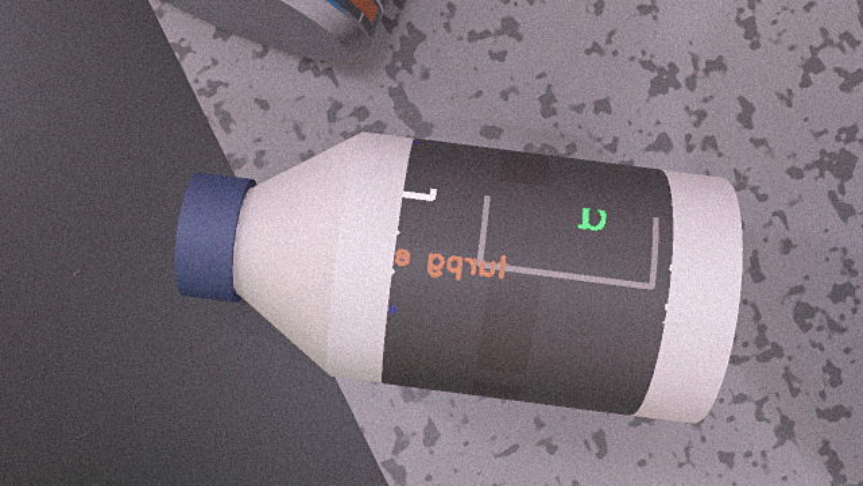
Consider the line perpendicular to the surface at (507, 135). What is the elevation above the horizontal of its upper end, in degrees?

90 deg

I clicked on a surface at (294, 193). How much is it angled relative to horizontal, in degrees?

45 deg

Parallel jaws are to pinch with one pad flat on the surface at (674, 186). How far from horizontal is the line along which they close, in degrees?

36 deg

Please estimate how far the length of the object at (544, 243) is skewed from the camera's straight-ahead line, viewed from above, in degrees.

80 deg

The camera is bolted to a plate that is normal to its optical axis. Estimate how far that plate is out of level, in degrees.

4 deg

